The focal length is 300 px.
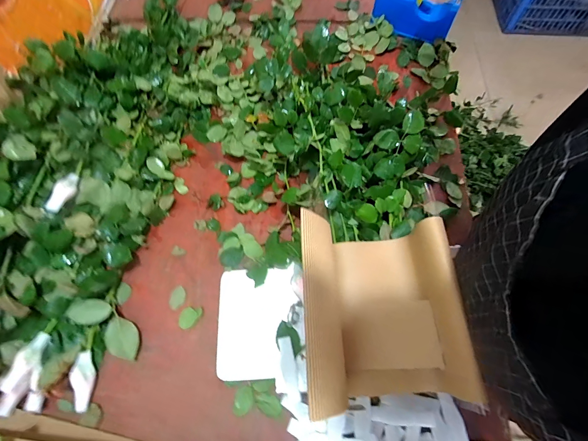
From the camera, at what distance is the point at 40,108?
0.602m

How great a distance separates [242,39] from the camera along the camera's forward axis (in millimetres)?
825

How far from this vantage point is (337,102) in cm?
59.2

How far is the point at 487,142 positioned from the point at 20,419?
6.457 feet

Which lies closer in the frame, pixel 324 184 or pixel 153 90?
pixel 324 184

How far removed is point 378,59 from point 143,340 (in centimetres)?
81.2

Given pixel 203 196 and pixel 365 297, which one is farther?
pixel 203 196

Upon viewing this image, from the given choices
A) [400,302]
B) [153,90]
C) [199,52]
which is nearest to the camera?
[400,302]

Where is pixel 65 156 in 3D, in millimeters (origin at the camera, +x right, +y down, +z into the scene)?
(-440, -123, 584)

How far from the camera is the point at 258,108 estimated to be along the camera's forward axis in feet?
2.303

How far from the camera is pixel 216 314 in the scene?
0.534 meters

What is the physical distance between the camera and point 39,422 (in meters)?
0.470

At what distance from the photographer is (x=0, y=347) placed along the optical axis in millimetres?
496

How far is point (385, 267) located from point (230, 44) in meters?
0.716

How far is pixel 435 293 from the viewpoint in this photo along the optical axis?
395 millimetres

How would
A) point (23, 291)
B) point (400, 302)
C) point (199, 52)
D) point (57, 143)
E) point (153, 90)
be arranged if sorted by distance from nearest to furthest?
point (400, 302), point (23, 291), point (57, 143), point (153, 90), point (199, 52)

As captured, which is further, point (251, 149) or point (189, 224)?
point (251, 149)

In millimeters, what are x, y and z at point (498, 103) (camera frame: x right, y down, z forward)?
(1237, -706, 1834)

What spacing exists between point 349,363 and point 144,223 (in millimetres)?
442

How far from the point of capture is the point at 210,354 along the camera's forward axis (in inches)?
20.11

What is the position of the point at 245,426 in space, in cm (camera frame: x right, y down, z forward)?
(-7.4, 31.9, 47.0)

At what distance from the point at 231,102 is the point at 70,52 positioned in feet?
1.110

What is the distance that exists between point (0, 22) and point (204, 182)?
51.8 centimetres
